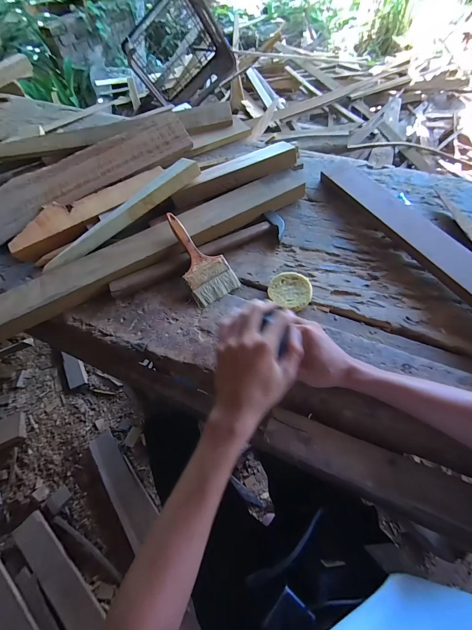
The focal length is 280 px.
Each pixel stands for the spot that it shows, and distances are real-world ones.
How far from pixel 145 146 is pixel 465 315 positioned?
78.4 cm

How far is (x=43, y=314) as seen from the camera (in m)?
0.53

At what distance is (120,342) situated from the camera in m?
0.50

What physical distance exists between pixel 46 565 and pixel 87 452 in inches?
12.31

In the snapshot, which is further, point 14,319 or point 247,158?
point 247,158

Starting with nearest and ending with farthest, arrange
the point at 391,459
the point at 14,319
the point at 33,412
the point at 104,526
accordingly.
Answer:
the point at 391,459
the point at 14,319
the point at 104,526
the point at 33,412

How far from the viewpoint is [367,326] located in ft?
1.56

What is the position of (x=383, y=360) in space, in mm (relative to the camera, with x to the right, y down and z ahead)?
(230, 70, 436)

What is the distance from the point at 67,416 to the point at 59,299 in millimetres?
846

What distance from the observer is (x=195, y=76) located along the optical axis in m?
1.47

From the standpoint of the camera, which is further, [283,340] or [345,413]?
[345,413]

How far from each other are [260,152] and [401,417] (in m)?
0.59

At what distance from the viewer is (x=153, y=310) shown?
529mm

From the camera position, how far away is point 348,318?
484mm

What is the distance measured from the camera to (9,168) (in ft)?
2.55

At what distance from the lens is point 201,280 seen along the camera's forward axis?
20.86 inches

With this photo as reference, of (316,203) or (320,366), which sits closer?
(320,366)

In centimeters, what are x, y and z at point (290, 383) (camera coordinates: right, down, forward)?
(6.8, 8.3, 35.2)

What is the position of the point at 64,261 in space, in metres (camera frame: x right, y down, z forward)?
(-0.326, -0.104, 0.555)

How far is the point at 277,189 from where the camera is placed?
0.59 m

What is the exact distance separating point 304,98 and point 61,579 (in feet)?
7.79

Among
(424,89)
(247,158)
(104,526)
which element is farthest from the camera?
(424,89)

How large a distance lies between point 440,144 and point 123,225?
1.63 m
